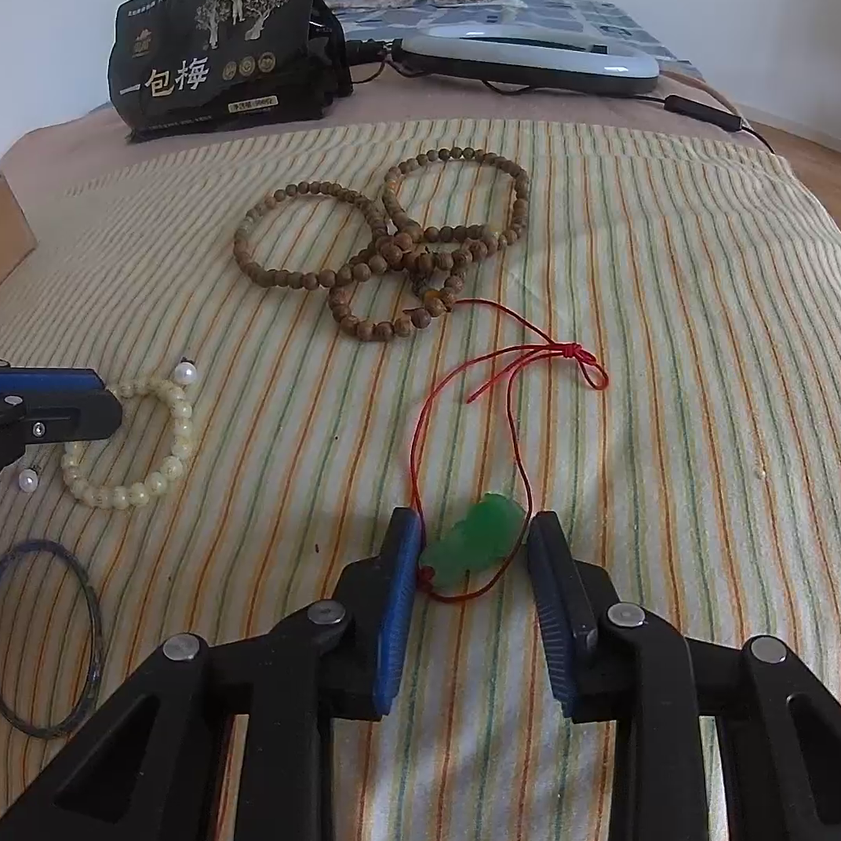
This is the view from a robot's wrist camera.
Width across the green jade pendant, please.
~1.7 cm
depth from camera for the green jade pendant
~12.1 cm
